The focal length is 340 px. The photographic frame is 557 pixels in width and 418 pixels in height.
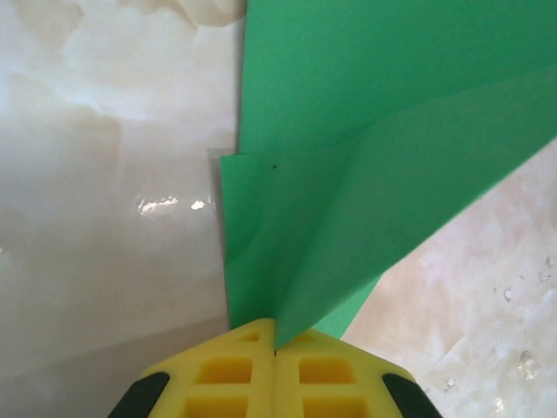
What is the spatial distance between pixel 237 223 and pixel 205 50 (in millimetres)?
47

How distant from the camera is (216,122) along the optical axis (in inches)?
3.65

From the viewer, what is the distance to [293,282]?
0.300 feet

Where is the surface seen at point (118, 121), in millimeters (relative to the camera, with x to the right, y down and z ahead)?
(-38, -21, 80)

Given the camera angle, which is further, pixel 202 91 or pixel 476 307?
pixel 476 307

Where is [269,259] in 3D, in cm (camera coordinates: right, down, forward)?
(-0.2, 1.4, 9.6)

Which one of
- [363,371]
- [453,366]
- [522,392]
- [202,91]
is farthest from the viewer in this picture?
[522,392]

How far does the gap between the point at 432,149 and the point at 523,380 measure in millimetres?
161

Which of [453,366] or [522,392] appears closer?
[453,366]

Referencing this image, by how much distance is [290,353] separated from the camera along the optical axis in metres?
0.072

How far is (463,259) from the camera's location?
149 mm

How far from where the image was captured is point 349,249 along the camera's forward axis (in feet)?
0.268

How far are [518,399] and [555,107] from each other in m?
0.163

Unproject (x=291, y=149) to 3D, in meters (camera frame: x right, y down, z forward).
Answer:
(0.004, -0.017, 0.100)

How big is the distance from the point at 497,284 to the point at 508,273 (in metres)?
0.011

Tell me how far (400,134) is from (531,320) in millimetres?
154

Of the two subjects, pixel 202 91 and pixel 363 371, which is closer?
pixel 363 371

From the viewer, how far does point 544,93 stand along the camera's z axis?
73 millimetres

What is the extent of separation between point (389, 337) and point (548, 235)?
130mm

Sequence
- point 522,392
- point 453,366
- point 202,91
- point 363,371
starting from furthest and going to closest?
1. point 522,392
2. point 453,366
3. point 202,91
4. point 363,371

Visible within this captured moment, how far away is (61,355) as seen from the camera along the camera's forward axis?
0.073 metres

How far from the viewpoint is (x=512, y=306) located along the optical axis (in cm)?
16.8

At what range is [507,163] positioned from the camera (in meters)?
0.070
